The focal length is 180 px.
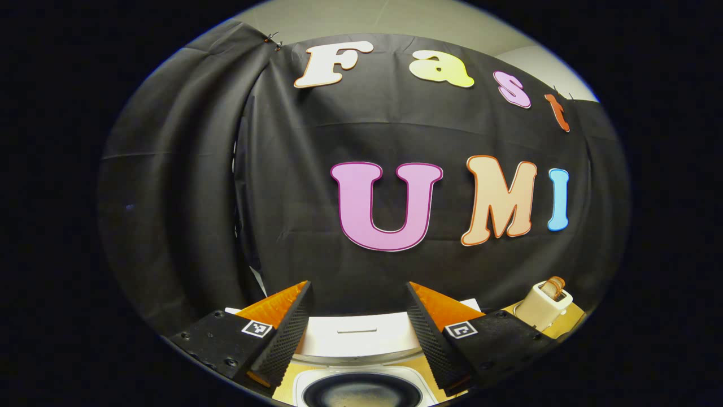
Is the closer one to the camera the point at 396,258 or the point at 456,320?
the point at 456,320

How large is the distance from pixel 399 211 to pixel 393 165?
0.141 meters

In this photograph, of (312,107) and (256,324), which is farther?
(312,107)

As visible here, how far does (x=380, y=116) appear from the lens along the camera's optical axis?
1.496 ft

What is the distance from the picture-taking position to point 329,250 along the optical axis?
491 mm

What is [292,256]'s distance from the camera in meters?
0.500

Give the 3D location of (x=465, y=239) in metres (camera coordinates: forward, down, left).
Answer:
(0.447, 0.112, -0.304)

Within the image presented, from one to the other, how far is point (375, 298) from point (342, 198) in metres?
0.367

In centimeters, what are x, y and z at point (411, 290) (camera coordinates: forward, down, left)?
(12.8, 7.8, -4.2)

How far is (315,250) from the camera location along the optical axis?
0.494m

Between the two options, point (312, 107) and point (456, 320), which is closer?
point (456, 320)

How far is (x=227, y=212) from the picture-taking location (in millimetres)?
405

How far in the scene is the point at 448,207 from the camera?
0.447 metres

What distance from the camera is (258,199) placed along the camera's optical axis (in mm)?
471

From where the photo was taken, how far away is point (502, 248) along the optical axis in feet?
1.476

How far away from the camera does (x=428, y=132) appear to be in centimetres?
43.4

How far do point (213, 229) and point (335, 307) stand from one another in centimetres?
46.7

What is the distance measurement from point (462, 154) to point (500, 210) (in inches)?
8.65

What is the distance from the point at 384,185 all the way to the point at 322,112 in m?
0.326

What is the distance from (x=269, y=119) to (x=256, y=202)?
30.2 cm

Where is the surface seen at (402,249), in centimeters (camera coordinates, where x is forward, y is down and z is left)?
(47.0, 13.6, -11.6)
